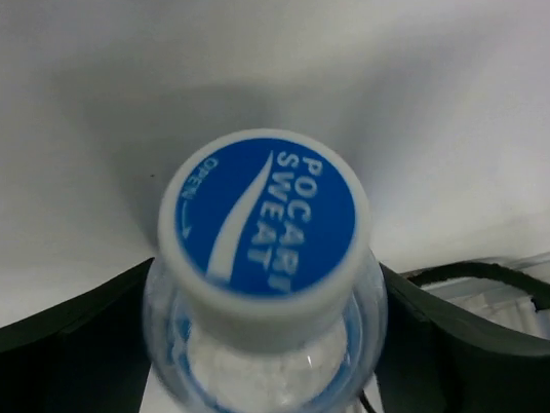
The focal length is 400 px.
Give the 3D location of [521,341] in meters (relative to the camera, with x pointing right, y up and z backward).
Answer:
(0.043, -0.023, -0.069)

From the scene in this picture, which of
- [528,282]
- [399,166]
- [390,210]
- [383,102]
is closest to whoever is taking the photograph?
[383,102]

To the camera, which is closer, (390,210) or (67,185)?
(67,185)

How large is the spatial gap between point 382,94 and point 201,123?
38 mm

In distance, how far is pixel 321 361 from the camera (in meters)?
0.09

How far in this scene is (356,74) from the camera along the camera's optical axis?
0.249 feet

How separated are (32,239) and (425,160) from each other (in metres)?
0.12

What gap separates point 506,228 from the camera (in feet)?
0.53

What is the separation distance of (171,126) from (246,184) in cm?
3.4

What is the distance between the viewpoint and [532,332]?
22.0cm

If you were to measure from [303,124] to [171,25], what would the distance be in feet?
0.12

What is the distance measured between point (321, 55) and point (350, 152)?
3.3cm

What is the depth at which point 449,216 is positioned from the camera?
0.475 feet

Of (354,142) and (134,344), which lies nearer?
(354,142)

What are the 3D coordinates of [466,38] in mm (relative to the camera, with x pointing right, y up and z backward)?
(34, 29, -70)

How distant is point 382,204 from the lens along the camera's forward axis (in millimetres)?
130

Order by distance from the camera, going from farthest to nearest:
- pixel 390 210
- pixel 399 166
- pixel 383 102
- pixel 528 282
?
pixel 528 282 > pixel 390 210 > pixel 399 166 > pixel 383 102

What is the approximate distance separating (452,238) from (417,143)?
0.08 metres

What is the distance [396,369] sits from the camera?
102 millimetres

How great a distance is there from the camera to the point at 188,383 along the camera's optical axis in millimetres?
92

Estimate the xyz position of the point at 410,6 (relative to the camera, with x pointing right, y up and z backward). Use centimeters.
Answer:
(2.1, 3.2, -6.4)

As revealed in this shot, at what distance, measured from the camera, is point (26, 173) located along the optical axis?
0.09m

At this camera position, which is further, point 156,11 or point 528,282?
point 528,282
